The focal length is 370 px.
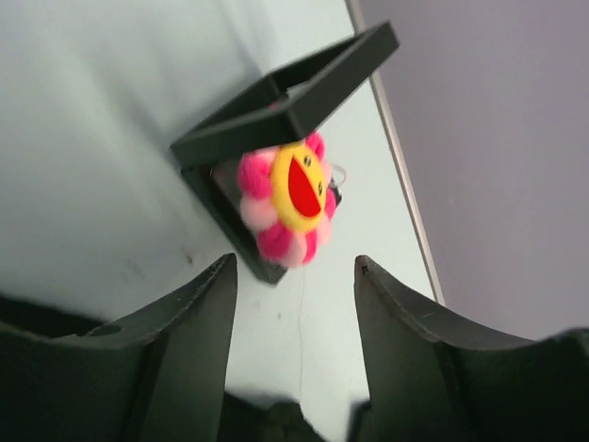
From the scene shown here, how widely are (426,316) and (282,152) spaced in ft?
0.309

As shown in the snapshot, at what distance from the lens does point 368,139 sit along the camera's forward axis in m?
0.243

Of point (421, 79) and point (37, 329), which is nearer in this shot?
point (37, 329)

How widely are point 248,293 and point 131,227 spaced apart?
0.063 metres

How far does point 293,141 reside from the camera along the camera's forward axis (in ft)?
0.339

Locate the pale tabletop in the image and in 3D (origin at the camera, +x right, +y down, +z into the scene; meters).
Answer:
(87, 134), at (-0.070, -0.029, 0.125)

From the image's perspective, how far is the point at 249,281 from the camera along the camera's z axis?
0.572ft

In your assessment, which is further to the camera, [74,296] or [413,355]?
[74,296]

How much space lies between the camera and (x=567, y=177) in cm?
25.6

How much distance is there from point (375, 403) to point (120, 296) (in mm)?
94

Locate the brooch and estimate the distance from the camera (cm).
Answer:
(289,195), 15.6 cm

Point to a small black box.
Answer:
(219, 209)

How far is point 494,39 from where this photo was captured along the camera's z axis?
9.25 inches

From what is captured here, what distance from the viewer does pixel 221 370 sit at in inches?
4.58

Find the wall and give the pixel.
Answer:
[501,134]

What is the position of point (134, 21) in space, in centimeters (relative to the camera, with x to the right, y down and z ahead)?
(-5.9, -7.4, 13.6)

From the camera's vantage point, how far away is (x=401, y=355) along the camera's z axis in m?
0.079

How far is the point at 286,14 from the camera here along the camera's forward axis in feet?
0.629

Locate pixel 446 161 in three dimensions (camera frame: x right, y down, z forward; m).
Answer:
(0.125, -0.049, 0.302)

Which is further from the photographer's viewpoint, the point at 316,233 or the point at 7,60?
the point at 316,233

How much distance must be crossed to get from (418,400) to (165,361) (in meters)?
0.048
